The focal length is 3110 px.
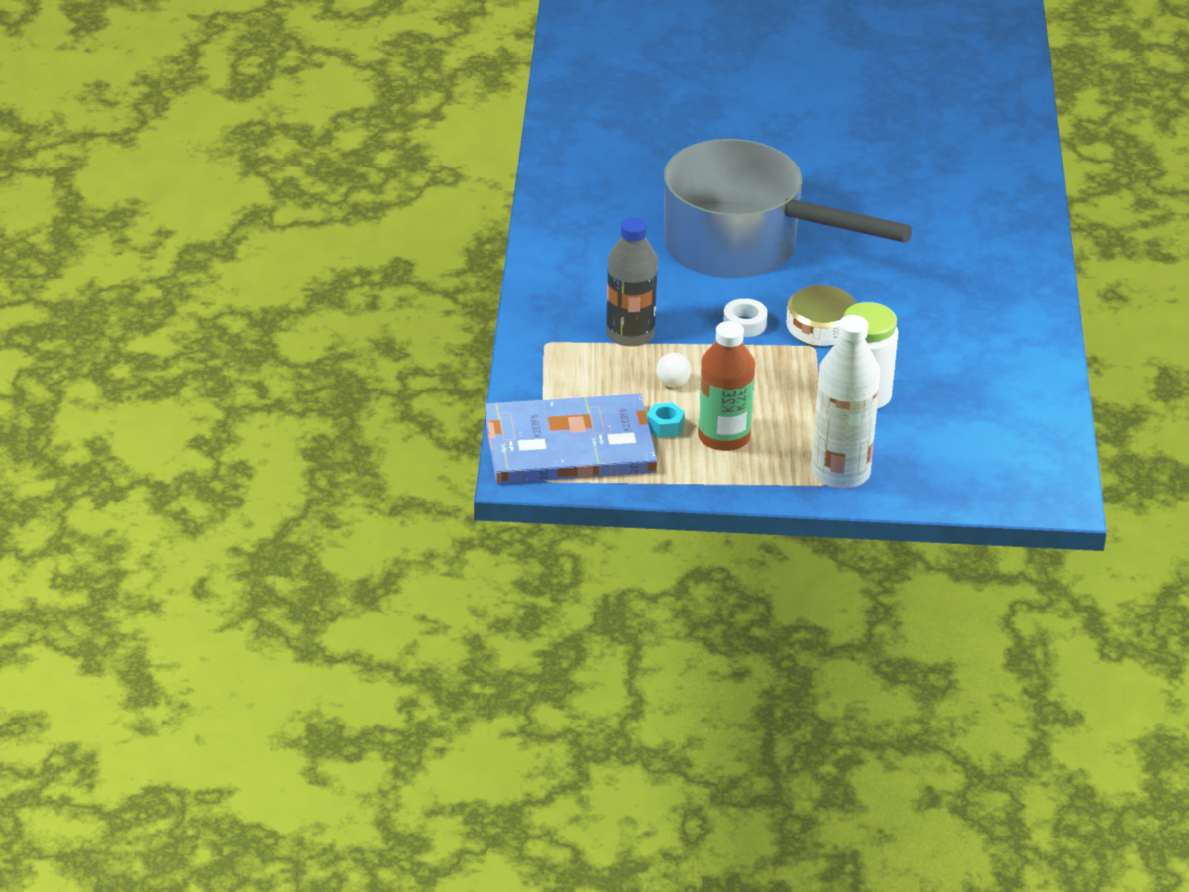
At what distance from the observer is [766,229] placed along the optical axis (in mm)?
3799

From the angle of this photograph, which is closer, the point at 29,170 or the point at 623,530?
the point at 623,530

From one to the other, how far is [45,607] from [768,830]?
3.596 feet

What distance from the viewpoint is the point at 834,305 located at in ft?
12.25

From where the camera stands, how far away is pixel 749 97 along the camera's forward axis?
13.648 ft

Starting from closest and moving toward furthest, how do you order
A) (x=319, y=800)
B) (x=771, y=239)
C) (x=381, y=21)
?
(x=771, y=239), (x=319, y=800), (x=381, y=21)

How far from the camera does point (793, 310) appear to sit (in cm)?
372.4

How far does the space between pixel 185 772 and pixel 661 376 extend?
972 mm

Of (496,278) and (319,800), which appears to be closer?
(319,800)

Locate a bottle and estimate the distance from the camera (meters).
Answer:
(846, 408), 3.447 meters

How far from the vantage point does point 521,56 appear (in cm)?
561.4

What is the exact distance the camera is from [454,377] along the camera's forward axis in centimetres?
486.7

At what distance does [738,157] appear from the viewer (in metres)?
3.92

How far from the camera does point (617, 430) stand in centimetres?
356.4

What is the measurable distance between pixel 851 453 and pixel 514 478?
1.247 feet

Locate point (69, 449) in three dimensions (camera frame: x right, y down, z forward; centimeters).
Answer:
(-79.4, 0.5, 470.8)

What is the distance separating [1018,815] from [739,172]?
94.2cm

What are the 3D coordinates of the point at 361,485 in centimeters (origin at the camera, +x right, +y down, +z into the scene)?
(-34.9, 5.9, 465.4)
